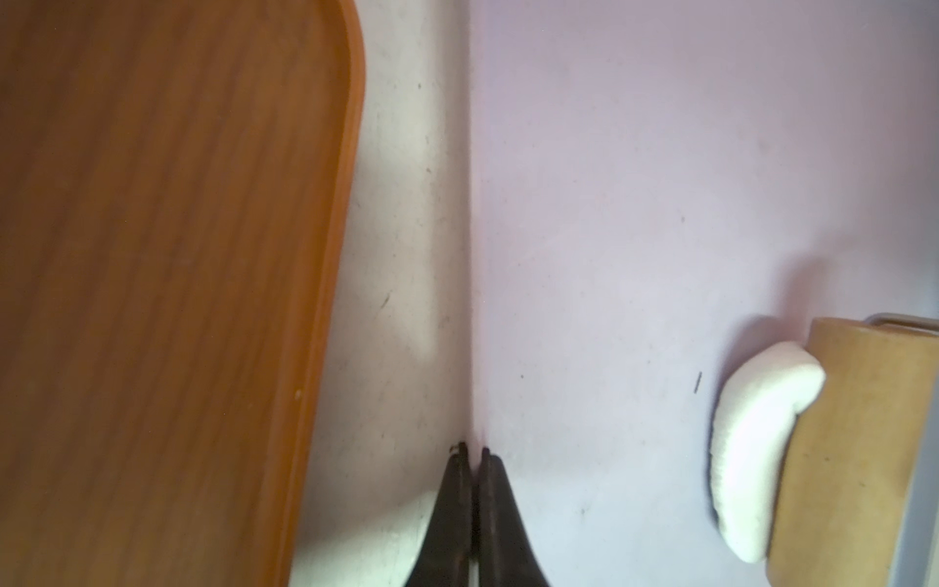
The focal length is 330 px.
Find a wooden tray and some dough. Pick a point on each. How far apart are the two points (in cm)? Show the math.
Wooden tray: at (151, 253), depth ≈ 6.9 cm
Dough: at (752, 447), depth ≈ 12.5 cm
Difference across the image ≈ 18.5 cm
Depth difference = 12.5 − 6.9 = 5.6 cm
Distance = √(difference across the image² + depth difference²) = √(18.5² + 5.6²) = 19.3 cm
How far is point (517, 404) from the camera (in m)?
0.102
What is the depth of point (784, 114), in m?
0.118
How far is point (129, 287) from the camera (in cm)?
6.8
